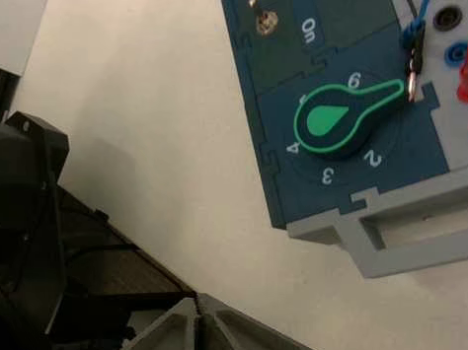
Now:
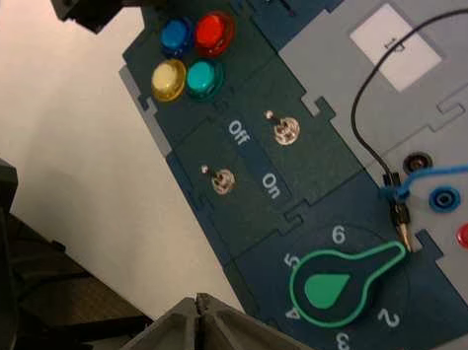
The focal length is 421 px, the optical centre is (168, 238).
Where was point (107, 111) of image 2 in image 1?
[156, 84]
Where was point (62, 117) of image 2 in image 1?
[111, 90]
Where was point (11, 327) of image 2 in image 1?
[58, 285]
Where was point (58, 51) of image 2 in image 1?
[110, 24]
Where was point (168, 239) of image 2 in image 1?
[212, 209]
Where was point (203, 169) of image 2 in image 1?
moved
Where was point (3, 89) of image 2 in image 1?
[54, 62]
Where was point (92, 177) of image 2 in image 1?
[138, 149]
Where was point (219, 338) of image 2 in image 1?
on the gripper
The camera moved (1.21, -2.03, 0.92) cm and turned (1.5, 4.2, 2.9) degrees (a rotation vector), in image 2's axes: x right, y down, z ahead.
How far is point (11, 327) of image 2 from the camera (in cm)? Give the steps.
Same point in image 1: (58, 285)
Lens distortion: small
Corrected for the turn = (58, 285) rotated by (-1.5, -4.2, -2.9) degrees = (27, 304)
Disparity in y = 304 − 327 = -23 px
Pixels from centre = 304 − 238 = 66 px
Depth = (focal length × move down − pixels from centre × move ahead) / disparity = (421 × (-2.03) − 66 × 0.92) / (-23) = (-854.63 − 60.72) / (-23) = -915.35 / (-23) = 39.8 cm
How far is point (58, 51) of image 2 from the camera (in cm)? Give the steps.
Same point in image 1: (110, 24)
Lens distortion: small
Corrected for the turn = (110, 24) rotated by (-1.5, -4.2, -2.9) degrees = (69, 39)
Disparity in y = 39 − 51 = -12 px
Pixels from centre = 39 − 238 = -199 px
Depth = (focal length × move down − pixels from centre × move ahead) / disparity = (421 × (-2.03) − (-199) × 0.92) / (-12) = (-854.63 − (-183.08)) / (-12) = -671.55 / (-12) = 56.0 cm
